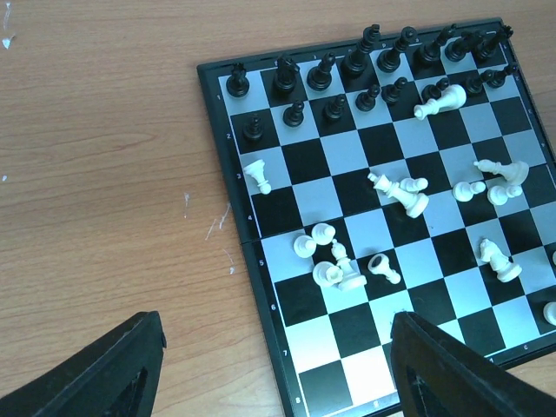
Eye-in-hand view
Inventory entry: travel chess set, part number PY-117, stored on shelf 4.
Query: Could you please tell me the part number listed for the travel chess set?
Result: PY-117
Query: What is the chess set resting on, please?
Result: The chess set is resting on a wooden table.
Query: What distance is the bare orange-brown wooden table at (104,173) from the camera at (cm)?
Result: 25.3
Query: At what distance from the camera does the point at (552,229) appear (cm)?
Result: 27.8
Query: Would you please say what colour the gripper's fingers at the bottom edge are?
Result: Black
Query: is the point at (382,149) closer than 47 cm to the camera
Result: yes
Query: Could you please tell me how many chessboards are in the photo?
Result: One
Query: What's nearer the camera in this picture, the point at (380,327) or the point at (241,22)?
Result: point at (380,327)
